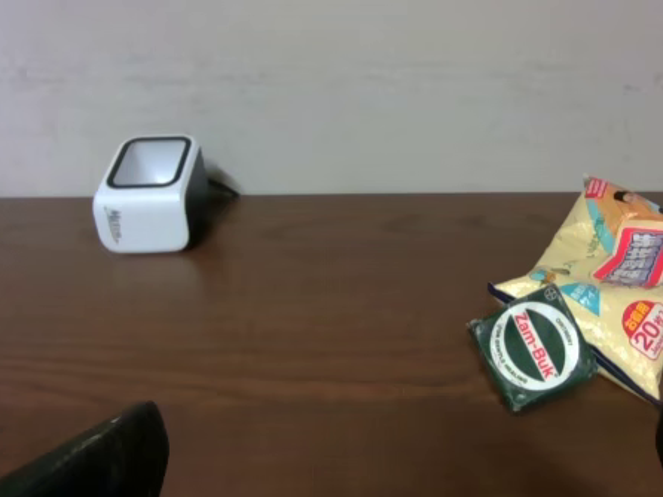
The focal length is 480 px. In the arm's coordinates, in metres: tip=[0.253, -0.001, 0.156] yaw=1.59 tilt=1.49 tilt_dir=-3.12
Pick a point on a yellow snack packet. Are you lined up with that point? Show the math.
Yellow snack packet: at (620, 261)
Spot straight below the gripper: below the picture
Offset right in the picture ≈ 0.176 m
Offset up in the picture ≈ 0.285 m
Picture right, in the arm's axes = (cos(yaw), sin(yaw)) = (cos(1.59), sin(1.59)) = (-0.019, 1.000)
Picture up, in the arm's axes = (-sin(yaw), cos(yaw)) = (-1.000, -0.019)
Move = offset right × picture right + offset up × picture up = 0.176 × (-0.019, 1.000) + 0.285 × (-1.000, -0.019) = (-0.288, 0.171) m
Target = tip + move = (0.253, -0.001) + (-0.288, 0.171) = (-0.035, 0.170) m
Distance to move = √((-0.288)² + 0.171²) = 0.335 m
Lined up (within 0.02 m)? 0.335 ≥ 0.02, so no
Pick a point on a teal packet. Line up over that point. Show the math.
Teal packet: at (531, 342)
Spot straight below the gripper: below the picture
Offset right in the picture ≈ 0.079 m
Offset up in the picture ≈ 0.181 m
Picture right, in the arm's axes = (cos(yaw), sin(yaw)) = (cos(1.59), sin(1.59)) = (-0.019, 1.000)
Picture up, in the arm's axes = (-sin(yaw), cos(yaw)) = (-1.000, -0.019)
Move = offset right × picture right + offset up × picture up = 0.079 × (-0.019, 1.000) + 0.181 × (-1.000, -0.019) = (-0.183, 0.076) m
Target = tip + move = (0.253, -0.001) + (-0.183, 0.076) = (0.070, 0.075) m
Distance to move = √((-0.183)² + 0.076²) = 0.198 m
Lined up before the move (within 0.02 m)? 0.198 ≥ 0.02, so no
